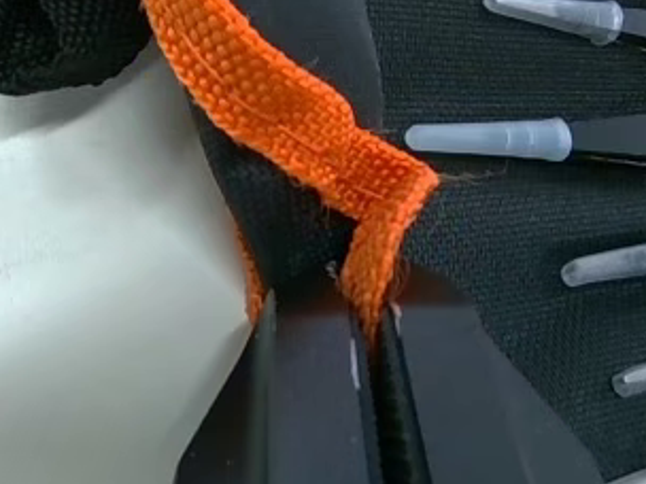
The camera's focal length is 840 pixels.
1. Camera distance of the tweezers at pixel column 608, row 136?
[A] 0.128 m [B] 0.356 m [C] 0.213 m
A
2. Where along the depth axis is the spot at pixel column 179, row 54, counting from the camera?
[A] 0.041 m [B] 0.188 m [C] 0.403 m [D] 0.088 m
D
3. depth from camera for the spot at pixel column 15, row 196
[A] 0.219 m [B] 0.045 m [C] 0.021 m [D] 0.100 m
D
